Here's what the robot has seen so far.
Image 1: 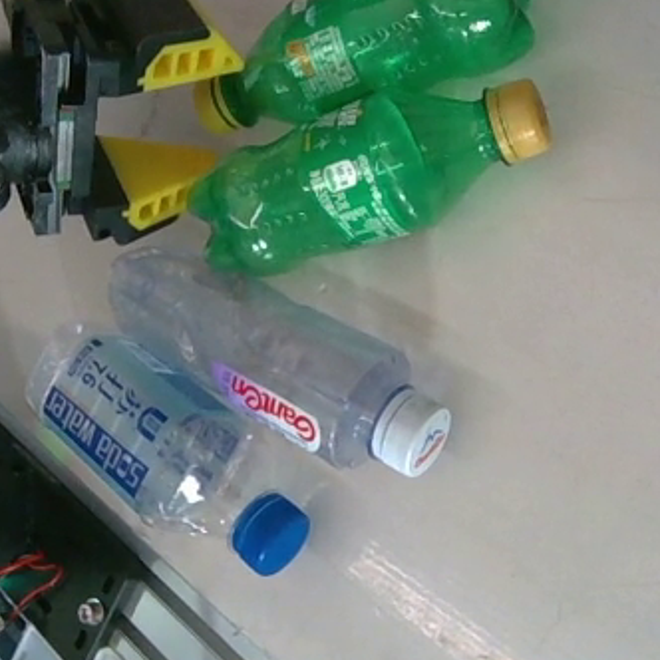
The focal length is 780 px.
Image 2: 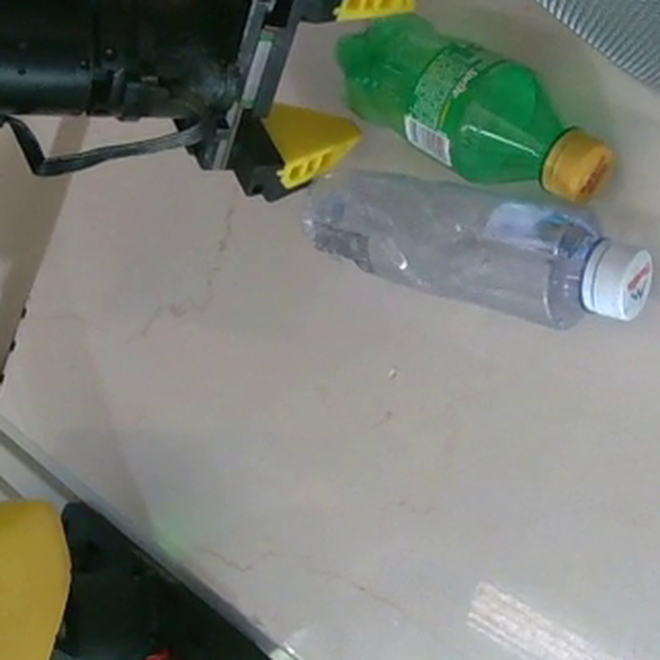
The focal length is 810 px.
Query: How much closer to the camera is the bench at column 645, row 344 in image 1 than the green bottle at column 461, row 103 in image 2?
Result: 68 mm
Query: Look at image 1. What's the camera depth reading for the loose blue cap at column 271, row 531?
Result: ~328 mm
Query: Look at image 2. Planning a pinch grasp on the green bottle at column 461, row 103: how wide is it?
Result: ~57 mm
